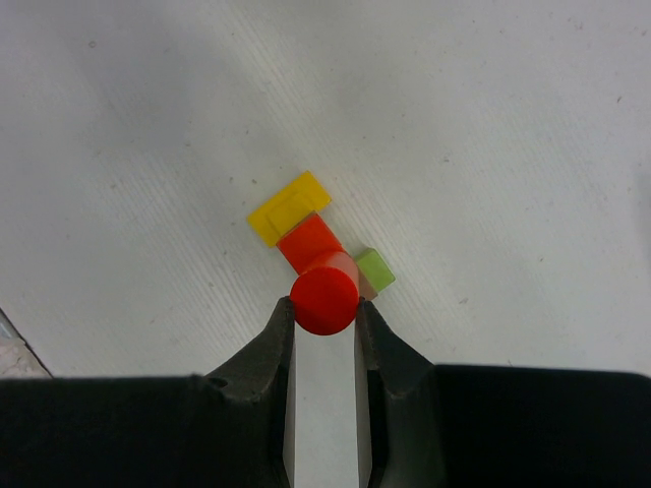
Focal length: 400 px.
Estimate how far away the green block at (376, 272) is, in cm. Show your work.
Real size: about 2.7 cm
Edge pixels: (363, 252), (386, 286)
Size in pixels = sqrt((386 - 363)^2 + (286 - 252)^2) = 41 px
Depth = focal length * real size / size in pixels = 400 * 2.7 / 41 = 26.3 cm
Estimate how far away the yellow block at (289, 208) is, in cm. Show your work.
Real size: about 4.8 cm
Edge pixels: (258, 233), (320, 185)
Size in pixels = sqrt((320 - 258)^2 + (233 - 185)^2) = 78 px
Depth = focal length * real size / size in pixels = 400 * 4.8 / 78 = 24.6 cm
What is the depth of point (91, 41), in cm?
24.9
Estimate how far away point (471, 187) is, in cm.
27.7
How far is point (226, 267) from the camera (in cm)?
26.6
